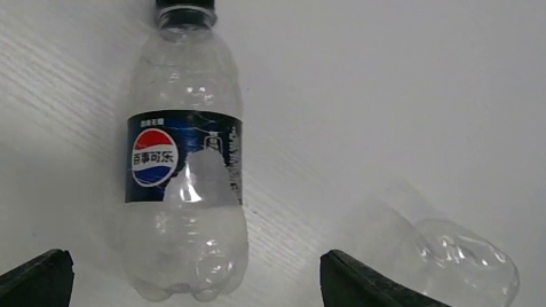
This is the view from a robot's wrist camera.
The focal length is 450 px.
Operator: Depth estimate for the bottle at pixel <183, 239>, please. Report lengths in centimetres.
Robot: 19.9 cm
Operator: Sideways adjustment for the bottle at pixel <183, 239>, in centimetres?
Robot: left: 0.7 cm
